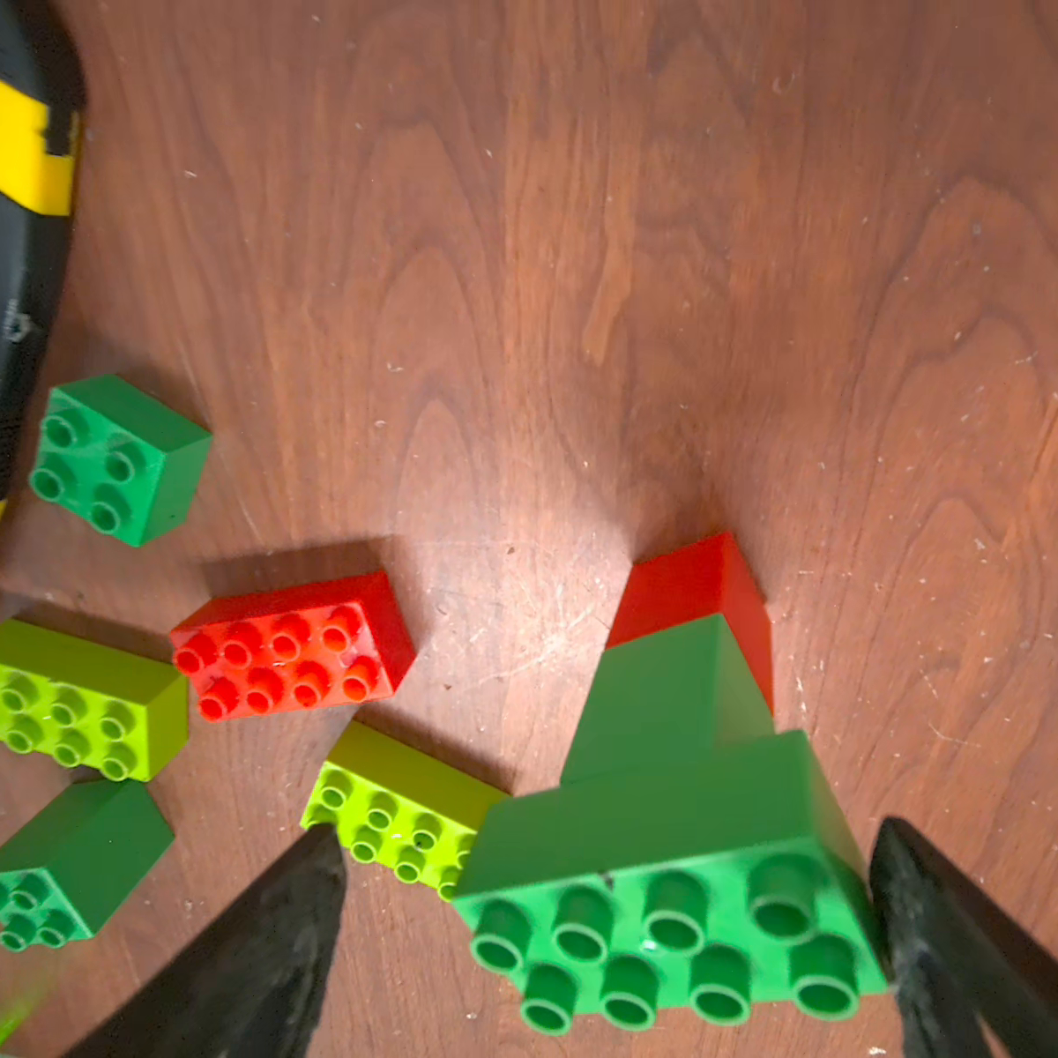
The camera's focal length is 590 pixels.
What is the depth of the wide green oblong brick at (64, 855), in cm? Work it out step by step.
Real size ≈ 4.1 cm
Opposite edges: (32, 819), (114, 911)
Size in the image = sqrt((114 - 32)^2 + (911 - 819)^2) = 123 px
Depth = focal length * real size / size in the image = 590 * 4.1 / 123 = 19.7 cm
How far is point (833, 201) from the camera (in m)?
0.14
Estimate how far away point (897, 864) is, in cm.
8.5
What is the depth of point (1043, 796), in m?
0.20
